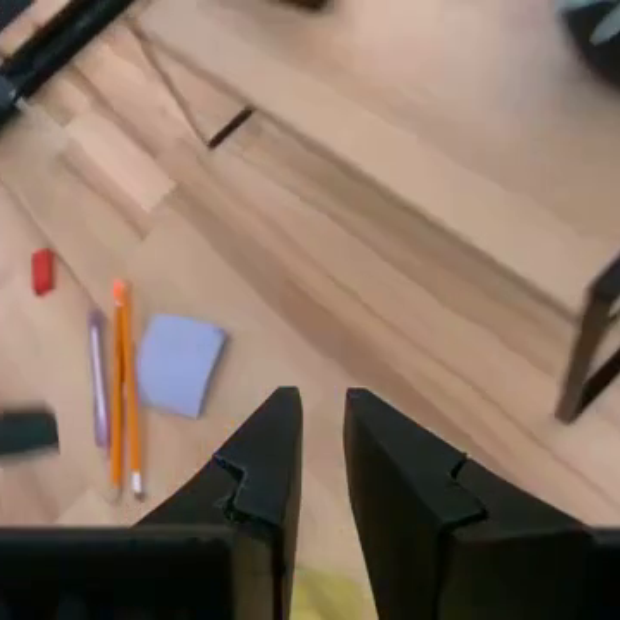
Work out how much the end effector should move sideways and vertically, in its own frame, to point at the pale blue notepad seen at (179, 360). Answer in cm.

left 8.8cm / down 13.9cm

